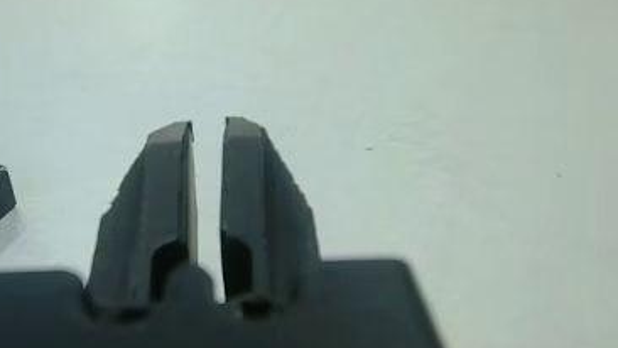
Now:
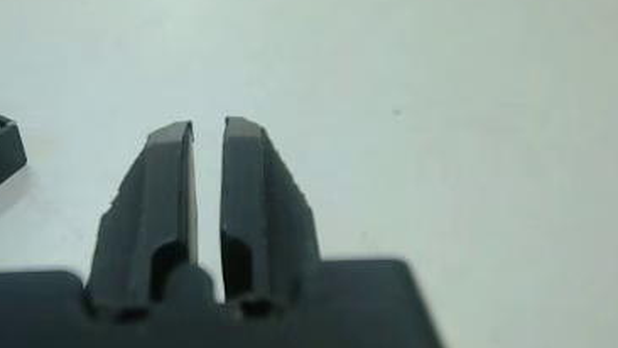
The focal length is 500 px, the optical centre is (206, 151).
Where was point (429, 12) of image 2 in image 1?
[395, 46]
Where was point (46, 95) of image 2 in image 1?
[31, 134]
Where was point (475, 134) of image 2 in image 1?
[439, 170]
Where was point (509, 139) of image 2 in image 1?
[470, 175]
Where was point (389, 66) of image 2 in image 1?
[359, 102]
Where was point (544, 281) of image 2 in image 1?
[504, 314]
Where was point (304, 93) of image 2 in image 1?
[281, 130]
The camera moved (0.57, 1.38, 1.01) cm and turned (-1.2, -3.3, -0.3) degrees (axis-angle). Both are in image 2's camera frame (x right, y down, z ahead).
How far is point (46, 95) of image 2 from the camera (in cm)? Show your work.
In image 1: (31, 134)
Lens distortion: small
Corrected for the turn = (31, 134) rotated by (1.2, 3.3, 0.3) degrees = (63, 123)
Disparity in y = 123 - 95 = 28 px
Pixels from centre = 123 - 151 = -28 px
Depth = (focal length * move down - pixels from centre * move ahead) / disparity = (500 * 1.38 - (-28) * 1.01) / 28 = (690 - (-28.28)) / 28 = 718.28 / 28 = 25.7 cm
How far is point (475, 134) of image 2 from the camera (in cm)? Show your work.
In image 1: (439, 170)
Lens distortion: small
Corrected for the turn = (439, 170) rotated by (1.2, 3.3, 0.3) degrees = (475, 161)
Disparity in y = 161 - 134 = 27 px
Pixels from centre = 161 - 151 = 10 px
Depth = (focal length * move down - pixels from centre * move ahead) / disparity = (500 * 1.38 - 10 * 1.01) / 27 = (690 - 10.1) / 27 = 679.9 / 27 = 25.2 cm
